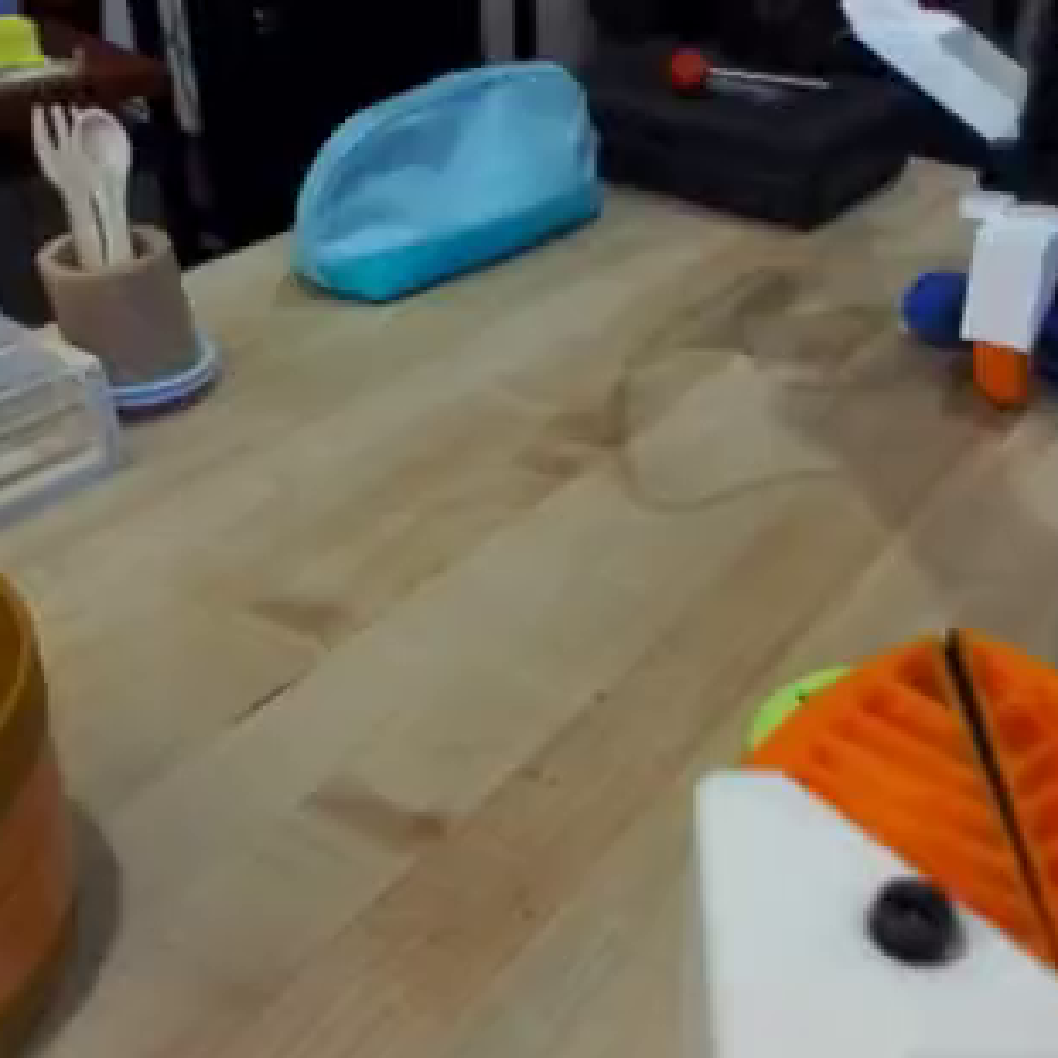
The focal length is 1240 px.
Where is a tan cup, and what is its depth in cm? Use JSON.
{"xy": [117, 305], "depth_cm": 55.3}
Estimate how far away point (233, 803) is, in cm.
39.2
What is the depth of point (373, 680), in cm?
44.1
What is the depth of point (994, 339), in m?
0.58
